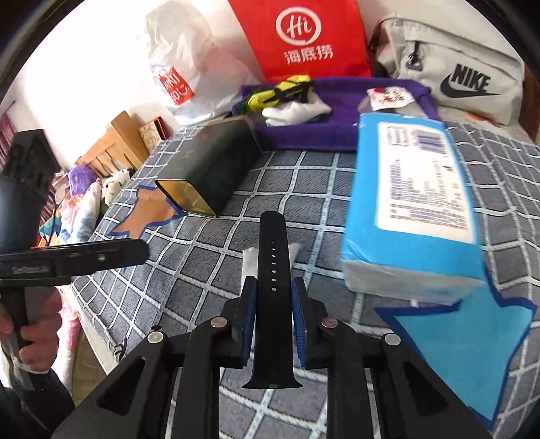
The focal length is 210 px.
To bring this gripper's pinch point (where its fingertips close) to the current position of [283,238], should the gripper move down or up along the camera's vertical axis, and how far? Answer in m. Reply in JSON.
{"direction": "up", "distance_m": 0.031}

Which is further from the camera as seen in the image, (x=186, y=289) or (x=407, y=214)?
(x=186, y=289)

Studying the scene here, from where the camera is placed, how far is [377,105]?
0.21m

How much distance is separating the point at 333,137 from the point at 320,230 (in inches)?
4.43

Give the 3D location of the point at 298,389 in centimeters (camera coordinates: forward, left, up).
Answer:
(11.2, -1.7, -10.9)

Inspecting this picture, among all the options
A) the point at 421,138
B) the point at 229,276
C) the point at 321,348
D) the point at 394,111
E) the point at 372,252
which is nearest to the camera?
the point at 321,348

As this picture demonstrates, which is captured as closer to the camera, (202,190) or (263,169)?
(202,190)

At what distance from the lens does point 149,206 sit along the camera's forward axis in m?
0.30

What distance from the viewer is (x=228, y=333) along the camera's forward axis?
7.5 cm

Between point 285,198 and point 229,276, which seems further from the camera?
point 285,198

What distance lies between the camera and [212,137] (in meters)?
0.22

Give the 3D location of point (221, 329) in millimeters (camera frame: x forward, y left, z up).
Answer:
(73, 21, -39)

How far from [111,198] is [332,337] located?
114.3 centimetres

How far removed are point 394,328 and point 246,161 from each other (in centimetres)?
23.4

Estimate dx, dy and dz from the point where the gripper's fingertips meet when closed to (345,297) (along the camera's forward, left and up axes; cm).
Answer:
(1.0, -5.1, -1.2)

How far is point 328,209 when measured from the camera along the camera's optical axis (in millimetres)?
187

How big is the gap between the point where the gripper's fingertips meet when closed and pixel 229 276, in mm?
66

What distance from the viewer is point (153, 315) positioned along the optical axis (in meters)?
0.18

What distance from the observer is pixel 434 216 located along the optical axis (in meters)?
0.09

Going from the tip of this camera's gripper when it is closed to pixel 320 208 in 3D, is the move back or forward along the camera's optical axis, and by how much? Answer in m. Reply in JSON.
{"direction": "forward", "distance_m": 0.060}

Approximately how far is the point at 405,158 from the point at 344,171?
0.09 m

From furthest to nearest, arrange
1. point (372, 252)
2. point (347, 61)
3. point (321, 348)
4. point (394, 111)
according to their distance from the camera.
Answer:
point (347, 61)
point (394, 111)
point (372, 252)
point (321, 348)

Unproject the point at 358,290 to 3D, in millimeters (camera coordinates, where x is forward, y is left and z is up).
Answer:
(134, -60, -43)

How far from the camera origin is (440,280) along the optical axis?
0.08m

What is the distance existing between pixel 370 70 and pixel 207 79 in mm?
323

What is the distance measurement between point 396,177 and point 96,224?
3.855 ft

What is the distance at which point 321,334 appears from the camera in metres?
0.07
